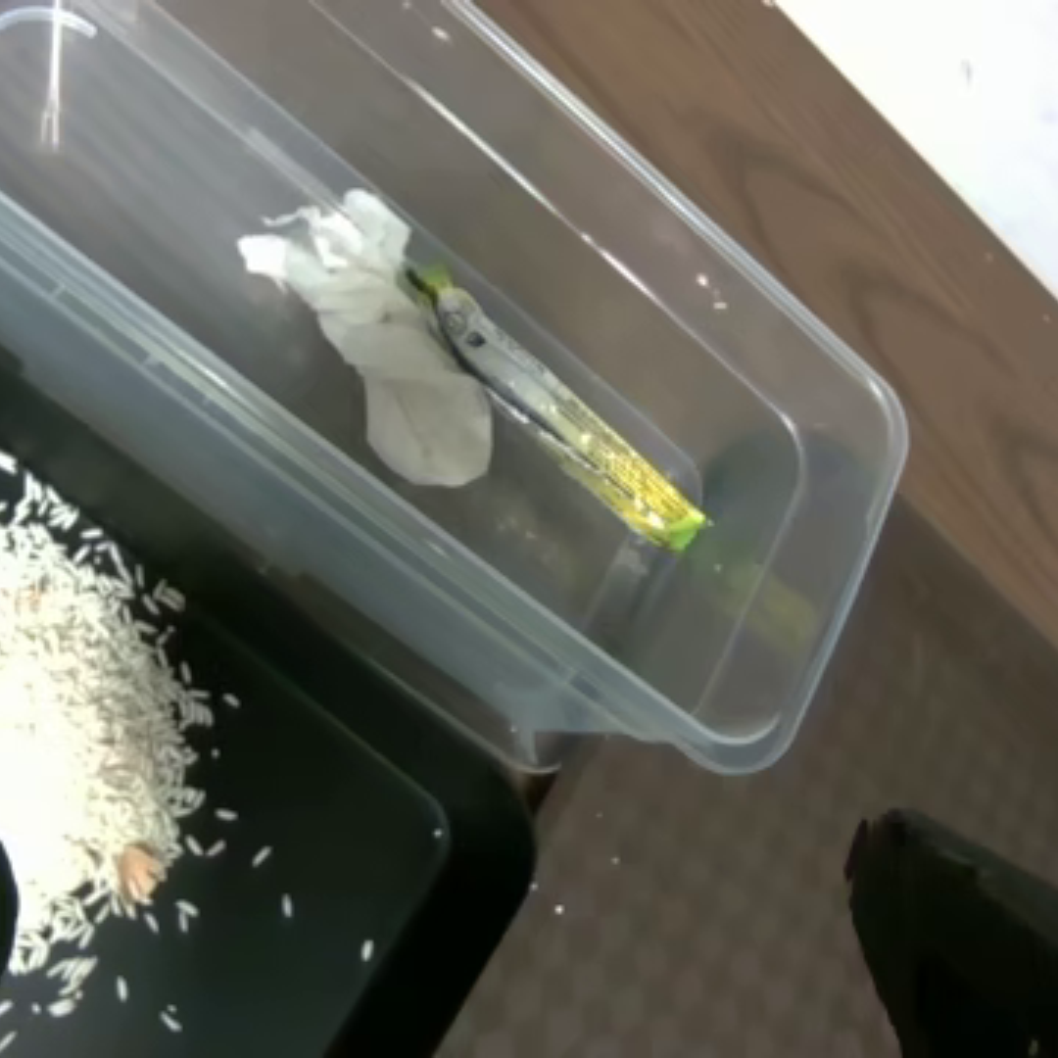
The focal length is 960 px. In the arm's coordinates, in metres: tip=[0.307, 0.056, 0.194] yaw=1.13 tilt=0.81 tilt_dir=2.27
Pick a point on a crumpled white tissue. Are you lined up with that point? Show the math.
Crumpled white tissue: pixel (392, 336)
Spot straight below the gripper: (136, 810)
Gap right in the image ~ 0.061 m
Gap up in the image ~ 0.143 m
Image right, in the arm's axes = (cos(yaw), sin(yaw)) = (cos(1.13), sin(1.13)) = (0.427, 0.904)
Image up, in the arm's axes = (-sin(yaw), cos(yaw)) = (-0.904, 0.427)
Move = gap right * image right + gap up * image up = 0.061 * (0.427, 0.904) + 0.143 * (-0.904, 0.427) = (-0.103, 0.116) m
Goal = tip + move = (0.307, 0.056) + (-0.103, 0.116) = (0.204, 0.172) m
Length of the move = sqrt((-0.103)**2 + 0.116**2) = 0.155 m
Lined up (within 0.02 m)? 0.155 >= 0.02, so no
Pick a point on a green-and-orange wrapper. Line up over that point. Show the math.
Green-and-orange wrapper: pixel (565, 442)
Spot straight below the gripper: (136, 810)
Gap right in the image ~ 0.123 m
Gap up in the image ~ 0.117 m
Image right, in the arm's axes = (cos(yaw), sin(yaw)) = (cos(1.13), sin(1.13)) = (0.427, 0.904)
Image up, in the arm's axes = (-sin(yaw), cos(yaw)) = (-0.904, 0.427)
Move = gap right * image right + gap up * image up = 0.123 * (0.427, 0.904) + 0.117 * (-0.904, 0.427) = (-0.053, 0.161) m
Goal = tip + move = (0.307, 0.056) + (-0.053, 0.161) = (0.254, 0.217) m
Length of the move = sqrt((-0.053)**2 + 0.161**2) = 0.169 m
Already lined up (within 0.02 m)? 0.169 >= 0.02, so no
